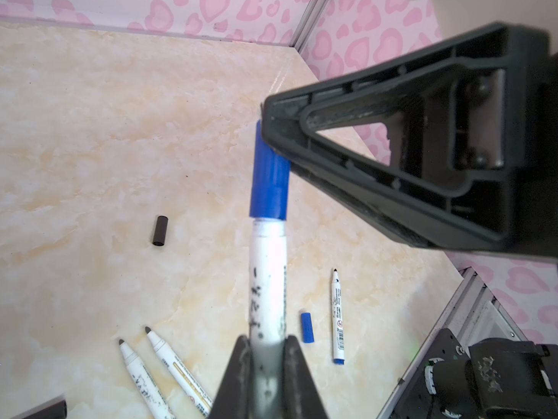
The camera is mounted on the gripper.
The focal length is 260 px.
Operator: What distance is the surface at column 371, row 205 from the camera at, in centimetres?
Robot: Roughly 9.2 cm from the viewpoint.
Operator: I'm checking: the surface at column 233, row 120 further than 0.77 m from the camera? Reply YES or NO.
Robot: NO
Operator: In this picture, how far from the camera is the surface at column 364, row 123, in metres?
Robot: Approximately 0.117 m.
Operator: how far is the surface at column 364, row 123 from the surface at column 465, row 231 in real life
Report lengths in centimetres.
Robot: The distance is about 5.9 cm.
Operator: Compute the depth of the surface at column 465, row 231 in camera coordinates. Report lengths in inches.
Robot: 3.1 in.
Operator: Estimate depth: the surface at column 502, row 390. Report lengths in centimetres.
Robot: That's 30.3 cm.
